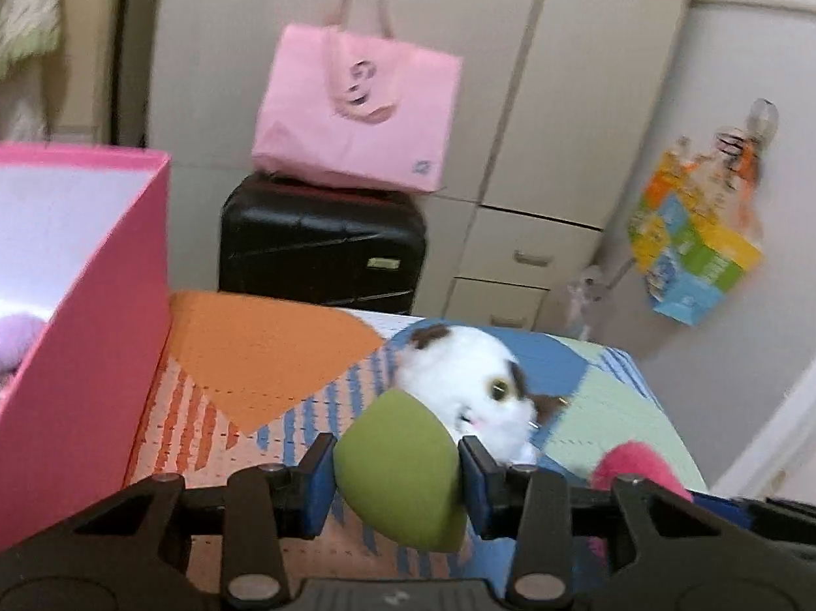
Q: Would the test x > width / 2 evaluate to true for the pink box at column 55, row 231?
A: No
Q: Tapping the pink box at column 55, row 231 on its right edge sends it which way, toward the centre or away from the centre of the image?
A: Away from the centre
